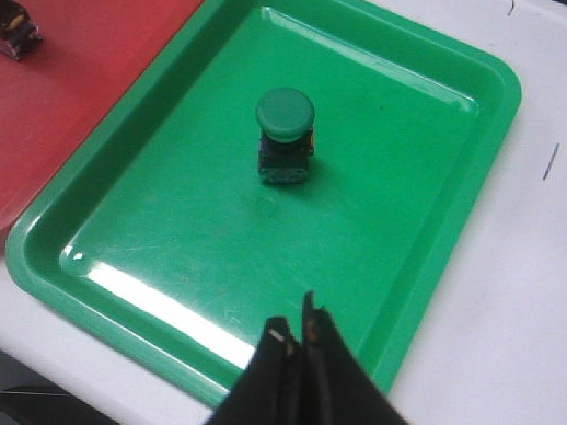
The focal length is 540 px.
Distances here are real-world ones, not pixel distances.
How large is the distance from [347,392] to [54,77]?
1.385 ft

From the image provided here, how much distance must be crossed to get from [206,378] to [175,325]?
0.046 m

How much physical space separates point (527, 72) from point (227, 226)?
11.26 inches

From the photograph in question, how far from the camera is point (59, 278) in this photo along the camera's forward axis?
1.165 feet

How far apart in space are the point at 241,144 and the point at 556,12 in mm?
315

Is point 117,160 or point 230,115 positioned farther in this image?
point 230,115

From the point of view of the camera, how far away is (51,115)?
41.7cm

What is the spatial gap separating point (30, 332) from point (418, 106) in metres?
0.326

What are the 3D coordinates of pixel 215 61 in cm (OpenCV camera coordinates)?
(-5.6, -12.4, 44.6)

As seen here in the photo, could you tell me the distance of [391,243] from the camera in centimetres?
38.3

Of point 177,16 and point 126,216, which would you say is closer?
point 126,216

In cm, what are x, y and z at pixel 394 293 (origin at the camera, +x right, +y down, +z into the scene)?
(7.4, 5.4, 36.1)

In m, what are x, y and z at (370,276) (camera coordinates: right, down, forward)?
(0.060, 0.044, 0.372)

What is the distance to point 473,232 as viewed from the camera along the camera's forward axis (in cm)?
39.0

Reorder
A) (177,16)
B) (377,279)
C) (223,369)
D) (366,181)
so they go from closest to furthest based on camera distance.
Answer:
1. (223,369)
2. (377,279)
3. (366,181)
4. (177,16)

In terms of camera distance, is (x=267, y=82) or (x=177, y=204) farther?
(x=267, y=82)

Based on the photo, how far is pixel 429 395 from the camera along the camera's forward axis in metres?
0.342

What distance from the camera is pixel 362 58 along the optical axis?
0.453 meters

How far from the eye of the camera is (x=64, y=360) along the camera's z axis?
342 mm

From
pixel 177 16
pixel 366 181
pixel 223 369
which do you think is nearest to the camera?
pixel 223 369

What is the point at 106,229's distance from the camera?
0.379m

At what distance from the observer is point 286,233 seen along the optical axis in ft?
1.258

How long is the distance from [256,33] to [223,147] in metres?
0.117
